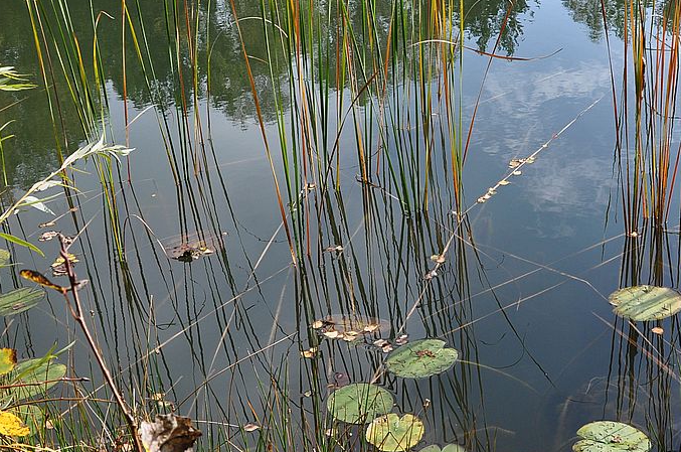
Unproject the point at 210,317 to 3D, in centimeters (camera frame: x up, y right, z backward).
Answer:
(-21, -30, -216)

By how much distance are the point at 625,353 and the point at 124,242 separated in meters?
1.33

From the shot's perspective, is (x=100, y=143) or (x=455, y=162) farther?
(x=455, y=162)

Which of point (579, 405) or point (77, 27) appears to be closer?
point (579, 405)

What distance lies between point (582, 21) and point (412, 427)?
273cm

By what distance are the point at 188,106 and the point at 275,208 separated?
1.03 meters

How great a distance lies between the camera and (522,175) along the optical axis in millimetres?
2705

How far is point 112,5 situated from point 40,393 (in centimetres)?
351

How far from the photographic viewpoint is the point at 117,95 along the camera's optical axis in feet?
12.5

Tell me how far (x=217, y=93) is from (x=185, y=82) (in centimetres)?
20

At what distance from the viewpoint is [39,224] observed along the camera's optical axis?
2.57 m

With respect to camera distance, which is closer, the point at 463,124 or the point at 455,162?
the point at 455,162

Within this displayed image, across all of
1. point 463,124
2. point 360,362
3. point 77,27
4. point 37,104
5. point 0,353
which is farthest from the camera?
point 77,27

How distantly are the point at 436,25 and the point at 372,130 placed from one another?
645 mm

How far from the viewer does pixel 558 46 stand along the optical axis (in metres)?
3.73

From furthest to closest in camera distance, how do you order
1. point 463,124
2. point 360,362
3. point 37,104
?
point 37,104 > point 463,124 > point 360,362

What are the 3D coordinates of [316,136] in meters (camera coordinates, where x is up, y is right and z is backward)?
(0.21, -0.05, -2.14)

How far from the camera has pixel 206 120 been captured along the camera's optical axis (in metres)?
3.07

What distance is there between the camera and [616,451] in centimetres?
157

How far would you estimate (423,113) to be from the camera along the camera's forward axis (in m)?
2.27

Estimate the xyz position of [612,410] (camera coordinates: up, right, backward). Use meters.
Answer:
(-0.36, 0.53, -1.72)

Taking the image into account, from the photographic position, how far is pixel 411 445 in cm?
163

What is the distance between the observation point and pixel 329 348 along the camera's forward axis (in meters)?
1.98
